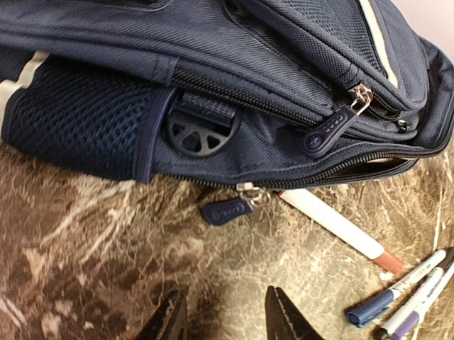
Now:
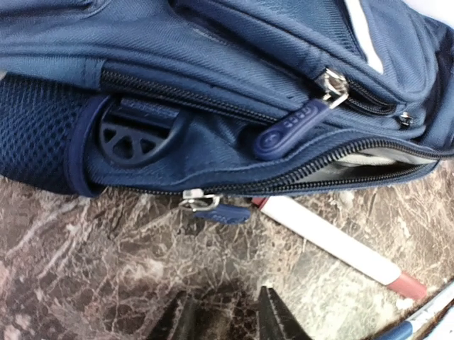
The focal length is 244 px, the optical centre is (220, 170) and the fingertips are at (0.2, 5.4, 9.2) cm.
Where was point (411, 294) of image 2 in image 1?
[391, 268]
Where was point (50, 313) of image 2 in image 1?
[95, 295]
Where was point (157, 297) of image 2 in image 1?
[199, 271]
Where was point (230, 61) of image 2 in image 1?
[281, 71]
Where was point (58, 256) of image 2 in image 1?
[101, 240]
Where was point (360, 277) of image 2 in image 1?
[353, 252]
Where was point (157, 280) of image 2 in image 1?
[199, 256]
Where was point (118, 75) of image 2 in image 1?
[191, 74]
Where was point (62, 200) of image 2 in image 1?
[102, 186]
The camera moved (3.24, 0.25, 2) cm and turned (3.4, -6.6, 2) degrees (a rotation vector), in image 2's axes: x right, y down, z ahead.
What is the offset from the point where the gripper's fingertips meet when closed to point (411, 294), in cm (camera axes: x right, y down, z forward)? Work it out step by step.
Same point in image 1: (391, 268)
Lens distortion: large, but it mostly cancels out here
With the camera's turn undone = (391, 268) rotated by (-3.4, 6.6, -2) degrees = (447, 289)
Shift in x = 447 - 411 = 36 px
Pixels from centre = 447 - 220 = 227 px
Depth = (focal length * move right - pixels from centre * move ahead) / shift = (244 * 3.24 - 227 * 2) / 36 = (790.56 - 454) / 36 = 336.56 / 36 = 9.3 cm
Right of the camera: about 10.4 cm
Down from the camera: about 6.8 cm
From the fingertips = (right, down, depth) - fingertips = (10.4, 6.8, 9.3) - (0.2, 5.4, 9.2) = (10.2, 1.4, 0.1) cm
Between the fingers? no
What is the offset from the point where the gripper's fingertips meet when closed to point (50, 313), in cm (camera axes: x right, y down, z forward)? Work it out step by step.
Same point in image 1: (95, 295)
Lens distortion: too large to triangulate
Estimated depth: about 8.3 cm
Right of the camera: about -8.2 cm
Down from the camera: about 6.9 cm
From the fingertips = (right, down, depth) - fingertips = (-8.2, 6.9, 8.3) - (0.2, 5.4, 9.2) = (-8.4, 1.5, -0.9) cm
Between the fingers? no
